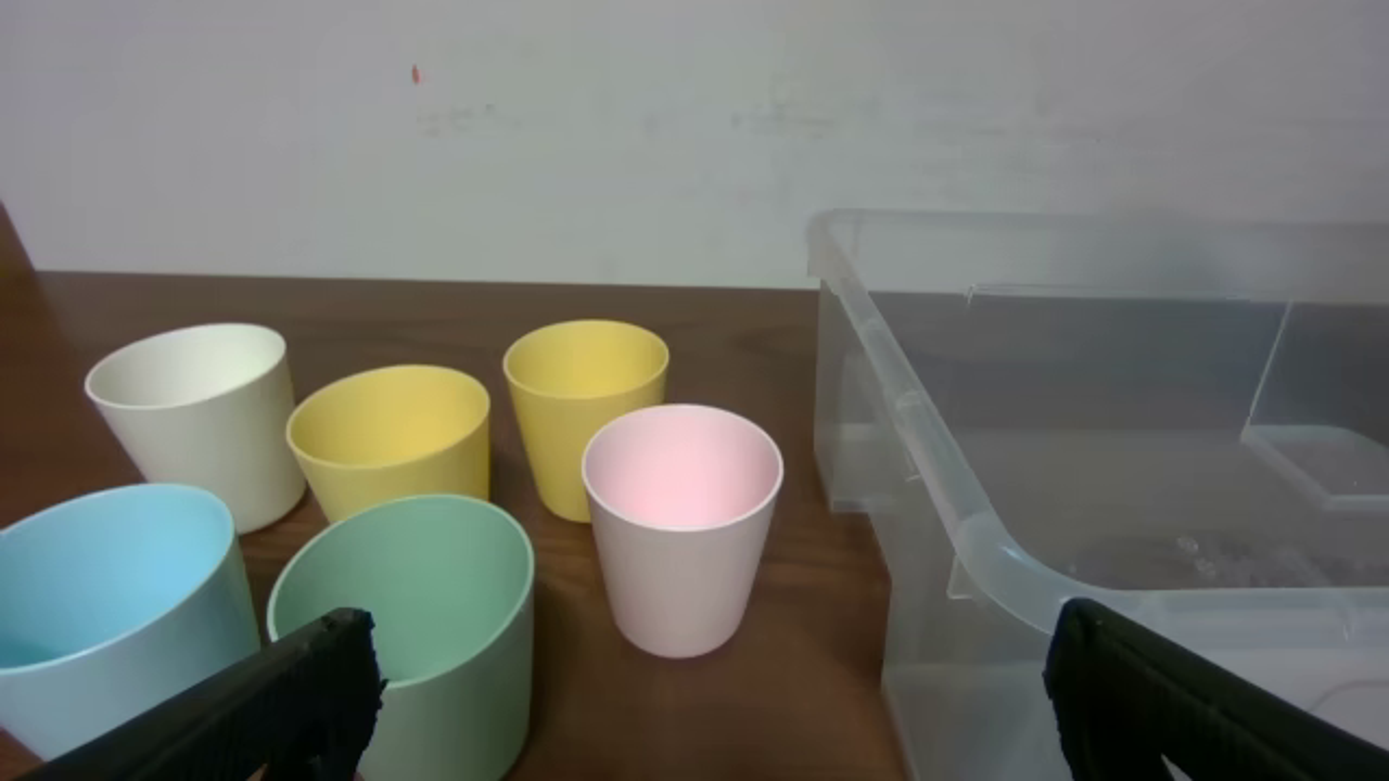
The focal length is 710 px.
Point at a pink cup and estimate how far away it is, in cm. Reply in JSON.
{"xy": [682, 458], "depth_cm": 30.4}
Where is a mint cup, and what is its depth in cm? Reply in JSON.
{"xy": [426, 562], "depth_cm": 25.3}
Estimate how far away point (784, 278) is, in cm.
59.6
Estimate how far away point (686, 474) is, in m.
0.307
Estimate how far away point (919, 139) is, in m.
0.536
